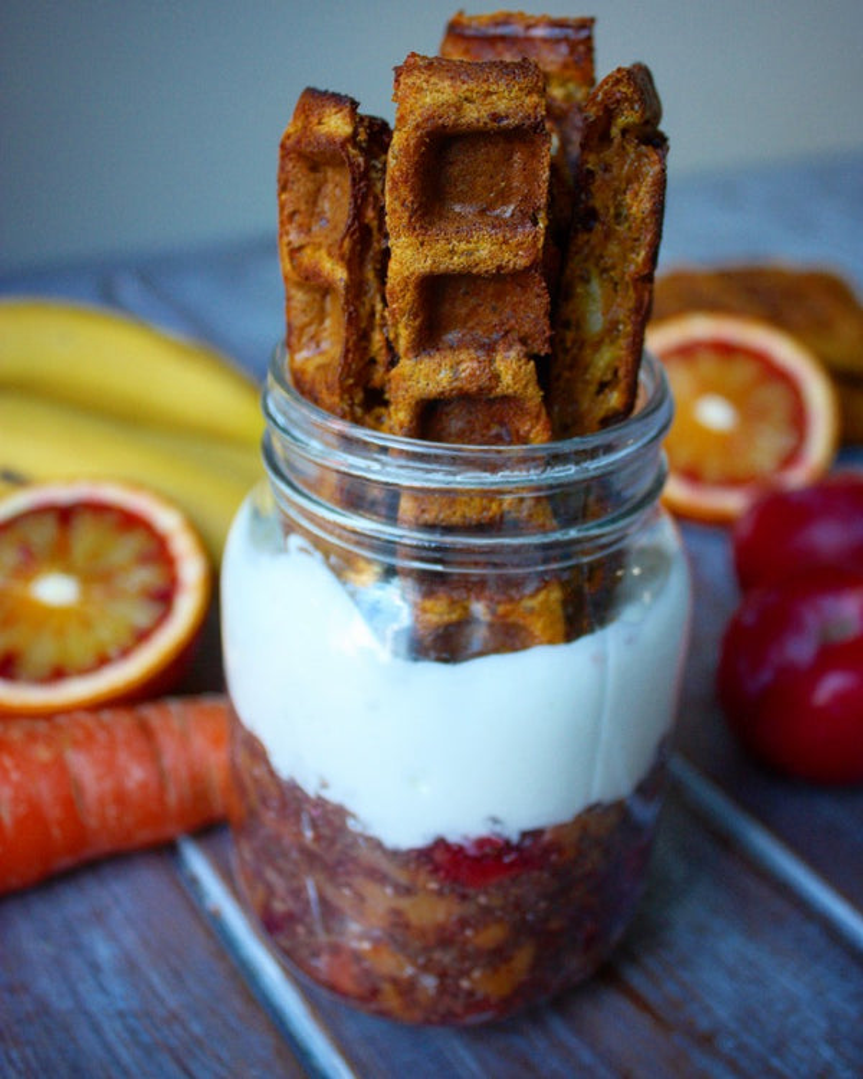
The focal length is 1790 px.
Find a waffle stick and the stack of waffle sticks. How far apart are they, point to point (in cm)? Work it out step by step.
Waffle stick: pixel (469, 327), depth ≈ 32.4 cm
Stack of waffle sticks: pixel (478, 276), depth ≈ 31.7 cm
Difference across the image ≈ 0.8 cm
Depth difference = 32.4 - 31.7 = 0.7 cm
Straight-line distance = √(difference across the image² + depth difference²) = √(0.8² + 0.7²) = 1.1 cm
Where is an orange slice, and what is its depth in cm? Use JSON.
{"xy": [741, 413], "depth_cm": 57.3}
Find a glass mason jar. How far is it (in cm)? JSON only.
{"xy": [452, 704], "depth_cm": 33.8}
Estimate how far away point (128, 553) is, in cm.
45.7
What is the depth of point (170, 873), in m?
0.422
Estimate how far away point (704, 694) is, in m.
0.484
